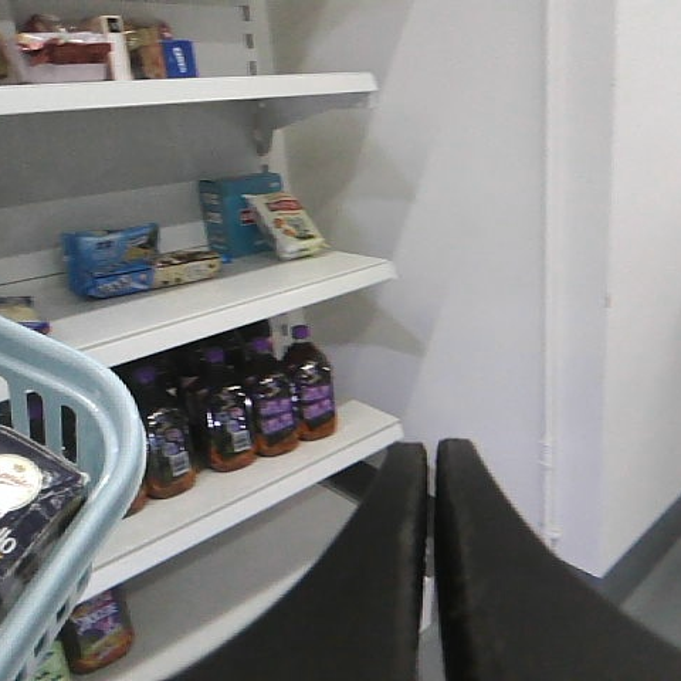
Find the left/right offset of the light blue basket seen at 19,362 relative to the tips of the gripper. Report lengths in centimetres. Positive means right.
-18.3

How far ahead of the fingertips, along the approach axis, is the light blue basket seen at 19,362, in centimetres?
19.0

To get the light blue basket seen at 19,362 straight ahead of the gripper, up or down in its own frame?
down

